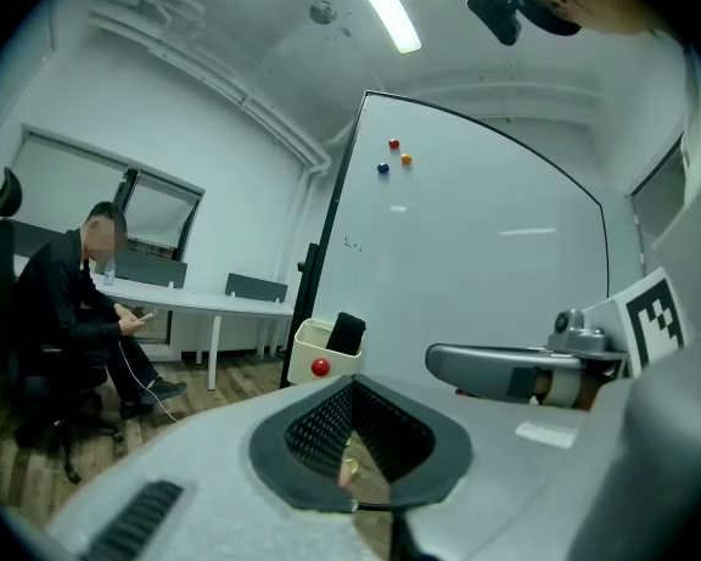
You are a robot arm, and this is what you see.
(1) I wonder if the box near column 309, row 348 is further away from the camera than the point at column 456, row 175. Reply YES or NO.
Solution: NO
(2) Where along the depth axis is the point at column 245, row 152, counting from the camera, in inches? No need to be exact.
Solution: Close to 66 inches.
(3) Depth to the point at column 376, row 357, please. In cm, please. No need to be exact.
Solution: Its depth is about 38 centimeters.
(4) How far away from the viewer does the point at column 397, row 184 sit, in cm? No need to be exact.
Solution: 42 centimeters from the camera.
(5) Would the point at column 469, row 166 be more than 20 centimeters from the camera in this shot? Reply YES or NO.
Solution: YES
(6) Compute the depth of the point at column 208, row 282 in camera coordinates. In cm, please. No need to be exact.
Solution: Estimated at 166 centimeters.
